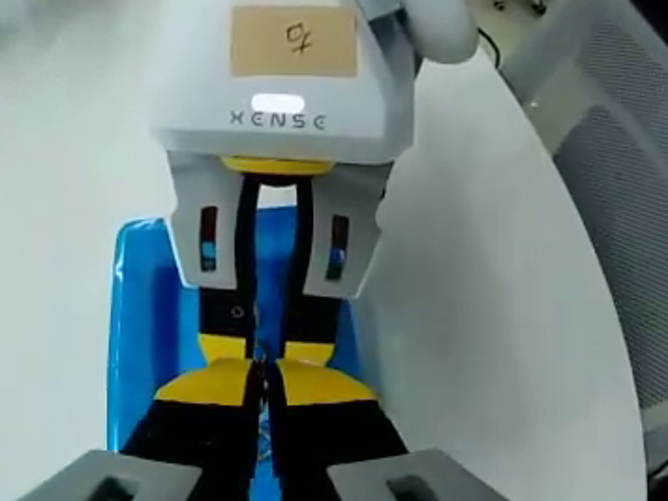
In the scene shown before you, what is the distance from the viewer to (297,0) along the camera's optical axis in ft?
0.21

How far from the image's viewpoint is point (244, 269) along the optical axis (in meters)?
0.15

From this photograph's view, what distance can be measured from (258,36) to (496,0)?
8.033ft

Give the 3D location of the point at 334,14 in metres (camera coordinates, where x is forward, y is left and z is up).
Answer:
(0.066, -0.002, 0.045)

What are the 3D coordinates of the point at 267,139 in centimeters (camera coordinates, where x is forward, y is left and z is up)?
(7.2, 1.2, 2.1)

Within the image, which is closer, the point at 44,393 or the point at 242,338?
the point at 242,338

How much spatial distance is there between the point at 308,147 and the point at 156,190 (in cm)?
23.4

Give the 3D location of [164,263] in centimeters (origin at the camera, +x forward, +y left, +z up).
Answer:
(23.5, 10.7, -1.1)

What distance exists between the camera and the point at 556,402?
0.753ft

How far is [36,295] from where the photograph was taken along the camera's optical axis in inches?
8.69

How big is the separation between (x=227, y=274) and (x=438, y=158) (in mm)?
220

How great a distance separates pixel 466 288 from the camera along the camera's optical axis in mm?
262

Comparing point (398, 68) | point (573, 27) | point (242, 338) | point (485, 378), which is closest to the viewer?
point (398, 68)

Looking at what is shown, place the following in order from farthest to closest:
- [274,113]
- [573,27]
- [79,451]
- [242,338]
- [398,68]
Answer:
[573,27]
[79,451]
[242,338]
[398,68]
[274,113]

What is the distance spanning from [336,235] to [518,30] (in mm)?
2223

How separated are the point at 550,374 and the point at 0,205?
0.45 metres

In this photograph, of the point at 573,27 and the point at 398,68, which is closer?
the point at 398,68

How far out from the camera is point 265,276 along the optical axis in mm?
248

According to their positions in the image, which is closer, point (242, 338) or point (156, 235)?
point (242, 338)

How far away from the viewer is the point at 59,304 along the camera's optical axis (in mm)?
221

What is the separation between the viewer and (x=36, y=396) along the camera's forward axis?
0.19 meters

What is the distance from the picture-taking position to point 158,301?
229mm

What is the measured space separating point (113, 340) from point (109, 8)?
1.491 ft
